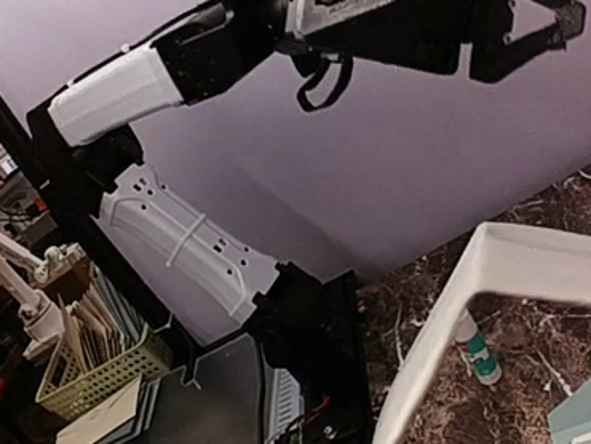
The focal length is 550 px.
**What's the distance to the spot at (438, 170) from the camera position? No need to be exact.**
72 cm

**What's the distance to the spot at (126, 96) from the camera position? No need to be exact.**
42 cm

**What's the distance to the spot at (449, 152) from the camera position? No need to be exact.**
71 cm

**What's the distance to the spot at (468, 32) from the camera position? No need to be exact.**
27 cm

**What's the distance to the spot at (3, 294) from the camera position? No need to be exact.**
294 cm

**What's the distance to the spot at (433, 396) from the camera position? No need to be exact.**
51 cm

